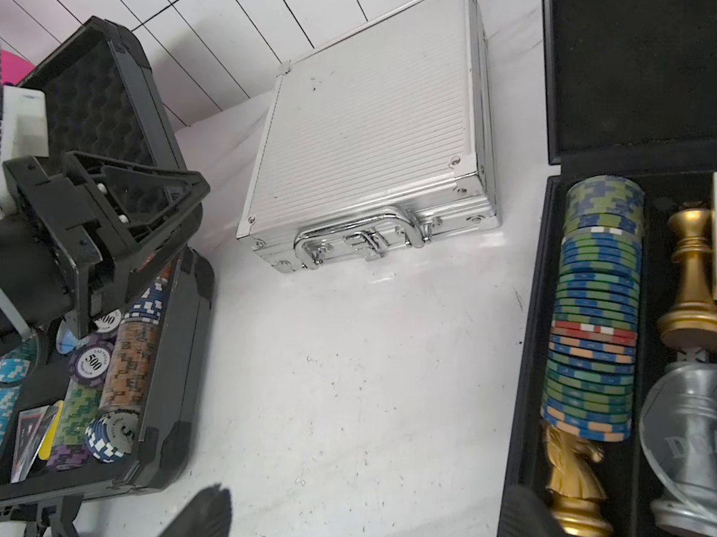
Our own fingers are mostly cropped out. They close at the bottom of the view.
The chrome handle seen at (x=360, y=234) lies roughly 0.259 meters from the fingertips.
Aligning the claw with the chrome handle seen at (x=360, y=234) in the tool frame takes 0.007 meters left and 0.040 meters down.
